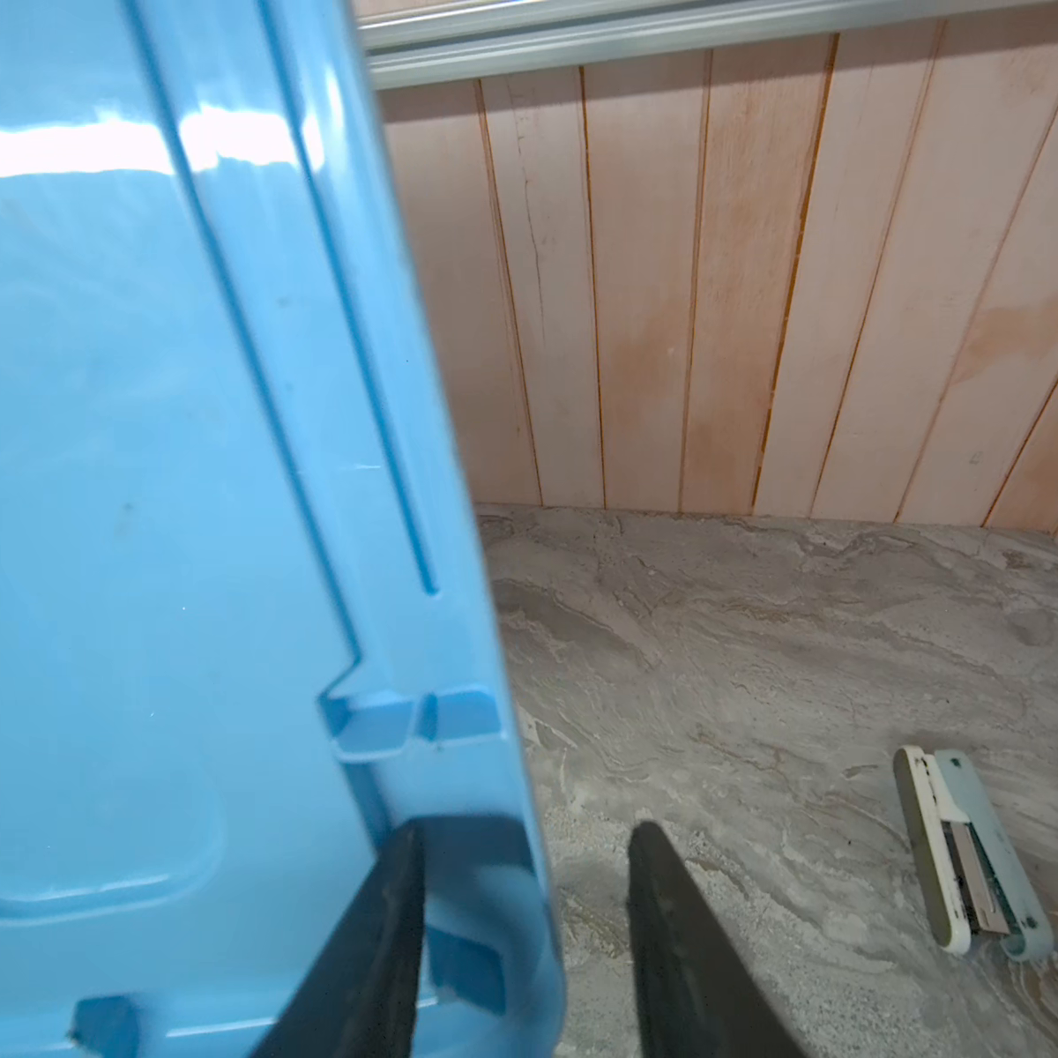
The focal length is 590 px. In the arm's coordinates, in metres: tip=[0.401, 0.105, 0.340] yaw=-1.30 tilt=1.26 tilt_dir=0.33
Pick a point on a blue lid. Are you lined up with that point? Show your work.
Blue lid: at (109, 648)
Where the gripper would land, going straight down: (517, 855)
Gap right in the picture ~ -0.061 m
Gap up in the picture ~ 0.022 m
Picture right, in the arm's axes = (cos(yaw), sin(yaw)) = (cos(-1.30), sin(-1.30)) = (0.267, -0.964)
Picture up, in the arm's axes = (-sin(yaw), cos(yaw)) = (0.964, 0.267)
Move = gap right * picture right + gap up * picture up = -0.061 * (0.267, -0.964) + 0.022 * (0.964, 0.267) = (0.005, 0.065) m
Target = tip + move = (0.401, 0.105) + (0.005, 0.065) = (0.406, 0.170) m
Length of the move = sqrt(0.005**2 + 0.065**2) = 0.065 m
Lined up (within 0.02 m)? 0.065 >= 0.02, so no
